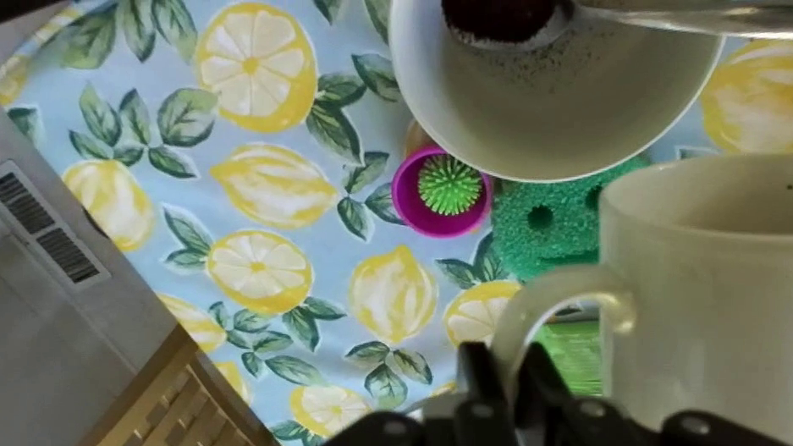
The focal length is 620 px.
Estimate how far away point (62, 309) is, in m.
1.55
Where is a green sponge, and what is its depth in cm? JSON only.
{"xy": [545, 214], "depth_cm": 36.4}
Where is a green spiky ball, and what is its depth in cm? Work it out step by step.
Position in the image: (450, 183)
Edges: (420, 170), (474, 202)
Span in the image = √((474 − 420)² + (202 − 170)²) = 63 px
Physical span ≈ 3.7 cm
Distance = focal length × physical span / span in the image = 620 × 3.7 / 63 = 36.4 cm
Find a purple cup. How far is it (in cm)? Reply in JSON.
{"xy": [443, 227], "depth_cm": 38.4}
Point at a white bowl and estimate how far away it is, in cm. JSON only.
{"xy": [545, 115], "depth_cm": 33.5}
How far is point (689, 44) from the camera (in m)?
0.28
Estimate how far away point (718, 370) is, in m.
0.14
